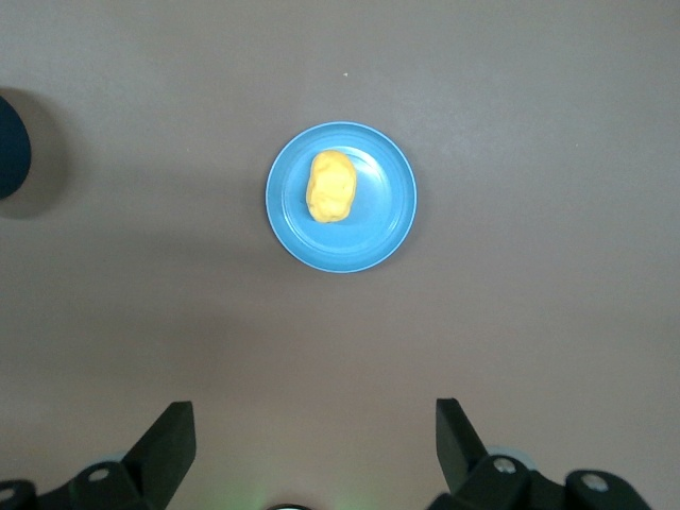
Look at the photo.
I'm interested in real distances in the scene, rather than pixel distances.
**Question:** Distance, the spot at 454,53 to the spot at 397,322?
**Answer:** My estimate is 14.4 inches.

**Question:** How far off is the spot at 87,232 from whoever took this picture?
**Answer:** Around 23.1 inches.

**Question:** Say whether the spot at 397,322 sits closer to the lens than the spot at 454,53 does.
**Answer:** no

